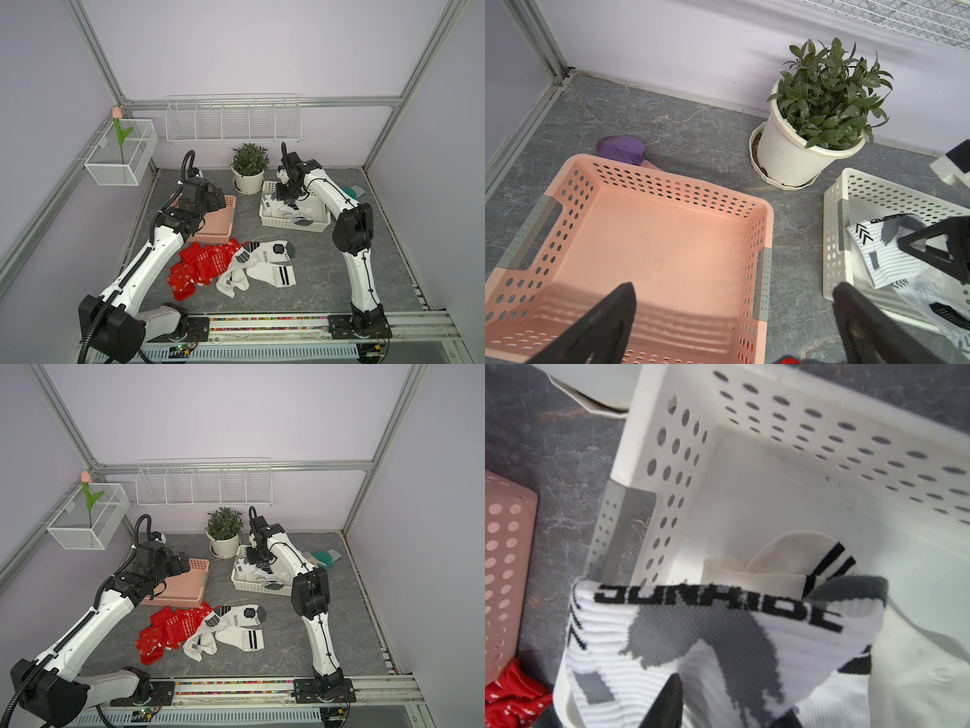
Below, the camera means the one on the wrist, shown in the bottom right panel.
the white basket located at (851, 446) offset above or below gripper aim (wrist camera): up: 83mm
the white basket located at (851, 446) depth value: 115mm
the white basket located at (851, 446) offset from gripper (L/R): right: 65mm
